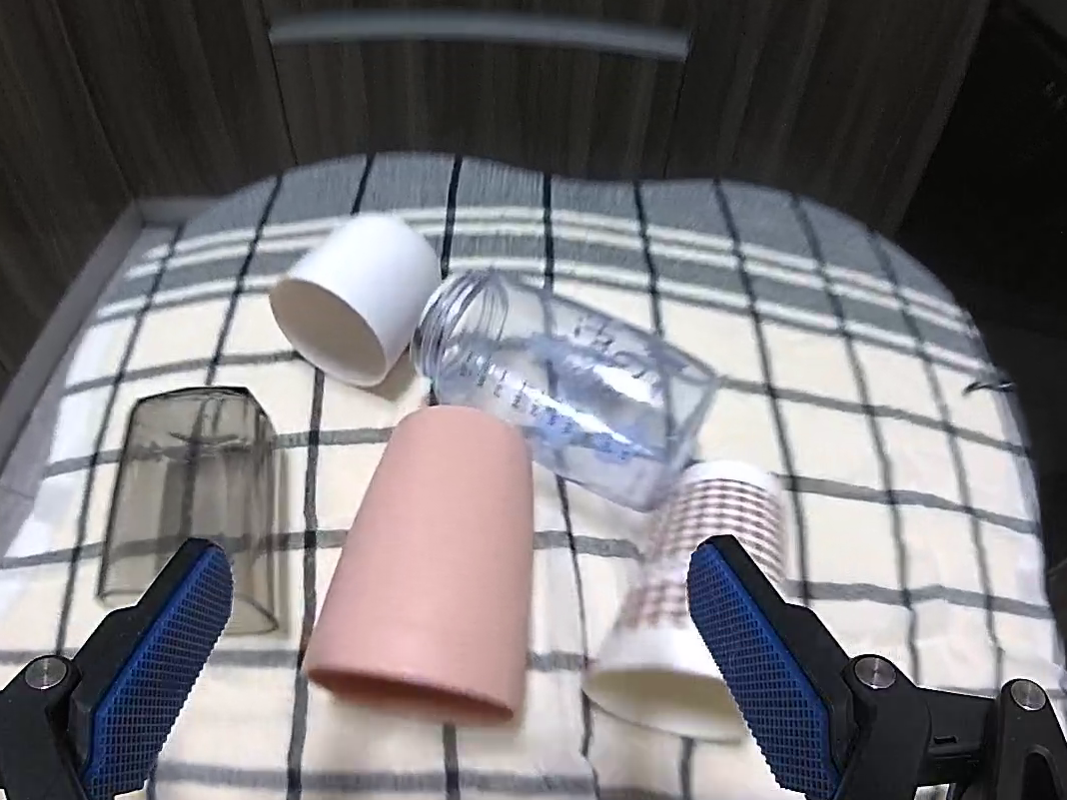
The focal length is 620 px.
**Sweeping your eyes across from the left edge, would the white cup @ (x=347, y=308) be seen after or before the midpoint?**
before

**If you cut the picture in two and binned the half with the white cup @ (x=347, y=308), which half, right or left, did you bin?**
left

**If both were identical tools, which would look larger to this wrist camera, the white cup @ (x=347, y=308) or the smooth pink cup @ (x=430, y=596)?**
the smooth pink cup

